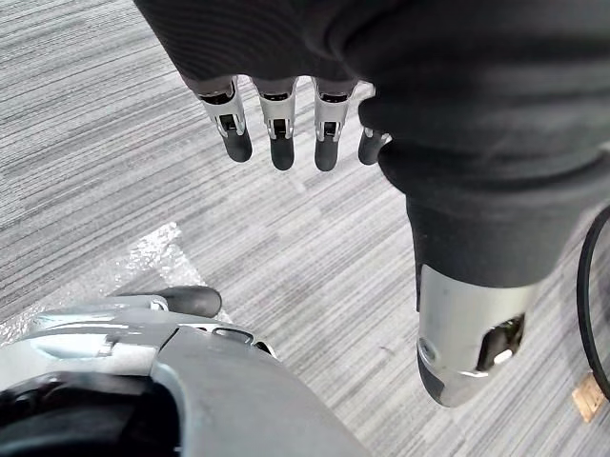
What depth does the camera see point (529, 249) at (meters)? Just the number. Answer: 0.061
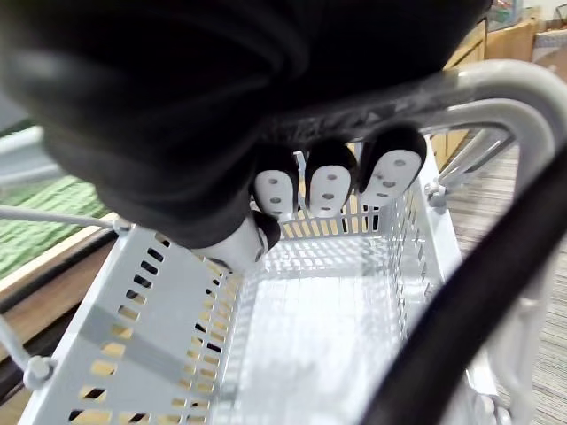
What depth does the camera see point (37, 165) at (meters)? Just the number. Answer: 0.075
